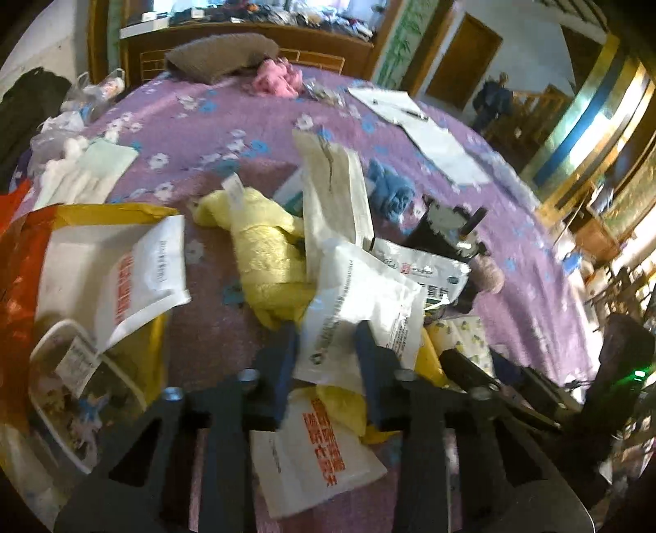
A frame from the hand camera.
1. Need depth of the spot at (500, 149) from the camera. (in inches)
about 91.6 in
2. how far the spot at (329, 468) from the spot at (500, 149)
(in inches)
about 137.6 in
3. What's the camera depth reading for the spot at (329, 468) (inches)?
about 4.4 in
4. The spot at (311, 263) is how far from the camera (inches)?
about 5.6 in
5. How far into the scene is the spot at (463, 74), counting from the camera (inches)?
about 112.7 in
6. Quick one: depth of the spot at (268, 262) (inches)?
about 5.3 in
